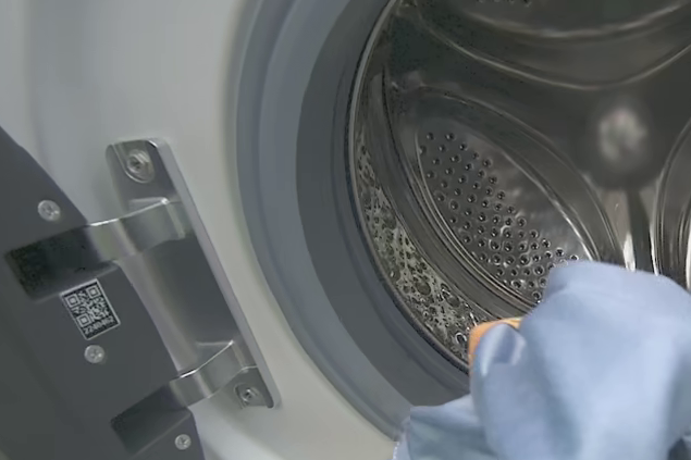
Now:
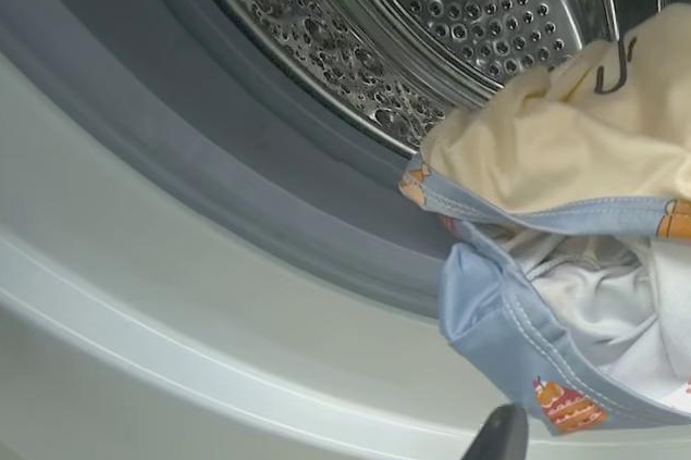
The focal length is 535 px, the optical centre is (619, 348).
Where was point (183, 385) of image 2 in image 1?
out of view
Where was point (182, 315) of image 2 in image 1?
out of view
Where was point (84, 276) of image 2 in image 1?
out of view
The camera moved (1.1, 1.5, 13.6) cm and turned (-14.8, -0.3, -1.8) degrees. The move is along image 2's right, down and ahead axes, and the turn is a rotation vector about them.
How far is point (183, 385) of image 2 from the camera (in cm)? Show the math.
Match in image 1: out of view, so can't triangulate
Depth by eye ≈ 20.8 cm
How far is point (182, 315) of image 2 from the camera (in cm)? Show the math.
Match in image 1: out of view, so can't triangulate
Depth by eye ≈ 20.3 cm
